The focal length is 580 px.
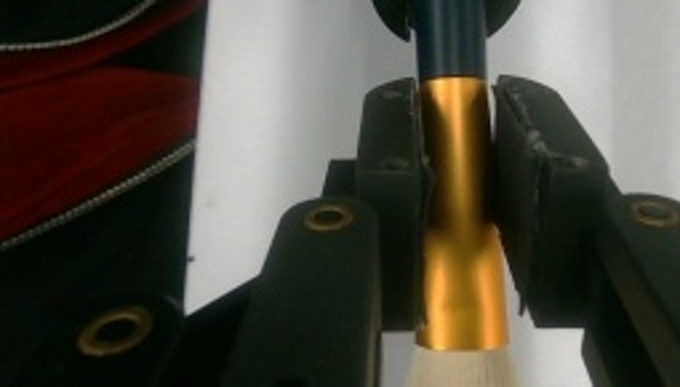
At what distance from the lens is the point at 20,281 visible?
0.702 feet

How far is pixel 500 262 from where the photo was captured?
91 millimetres

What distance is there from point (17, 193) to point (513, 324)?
159 mm

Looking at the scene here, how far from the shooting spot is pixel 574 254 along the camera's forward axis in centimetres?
7.4

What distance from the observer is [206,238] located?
203 millimetres

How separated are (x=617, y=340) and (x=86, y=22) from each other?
206 millimetres

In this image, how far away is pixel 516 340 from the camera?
0.546 feet

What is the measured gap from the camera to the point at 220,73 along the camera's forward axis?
0.681ft

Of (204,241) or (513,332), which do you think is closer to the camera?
(513,332)

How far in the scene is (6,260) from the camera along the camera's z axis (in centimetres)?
21.1

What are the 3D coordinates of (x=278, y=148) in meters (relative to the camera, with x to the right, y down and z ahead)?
(-0.020, -0.015, 0.197)

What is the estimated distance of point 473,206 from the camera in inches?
3.52

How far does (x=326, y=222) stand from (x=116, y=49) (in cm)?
17.4

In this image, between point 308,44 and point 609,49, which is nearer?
point 609,49

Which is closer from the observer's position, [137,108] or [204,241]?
[204,241]

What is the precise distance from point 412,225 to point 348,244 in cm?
1.2

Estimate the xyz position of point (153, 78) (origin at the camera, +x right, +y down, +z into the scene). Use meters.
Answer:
(-0.071, -0.045, 0.232)

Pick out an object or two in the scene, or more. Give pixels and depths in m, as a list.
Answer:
- gold ferrule (460, 228): 0.089 m
